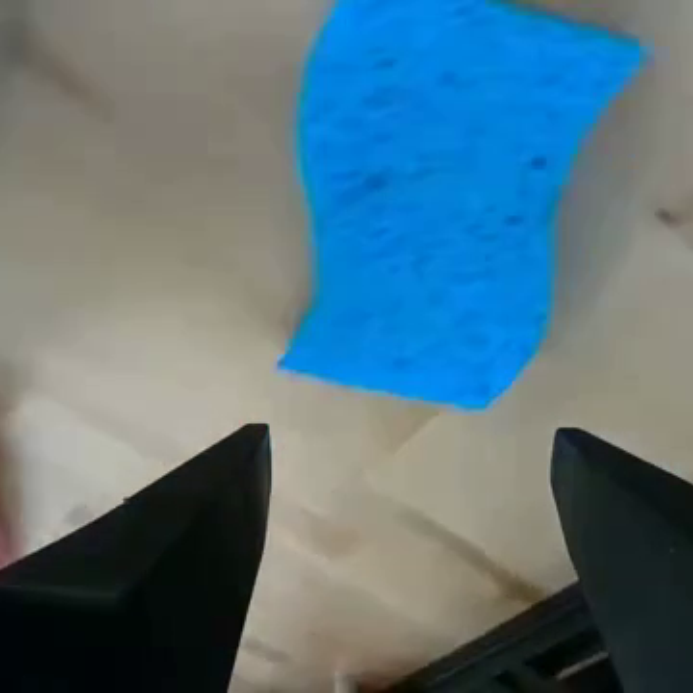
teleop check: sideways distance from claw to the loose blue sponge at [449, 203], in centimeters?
right 1.1

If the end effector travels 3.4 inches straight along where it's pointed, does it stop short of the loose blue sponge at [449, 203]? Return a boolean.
False

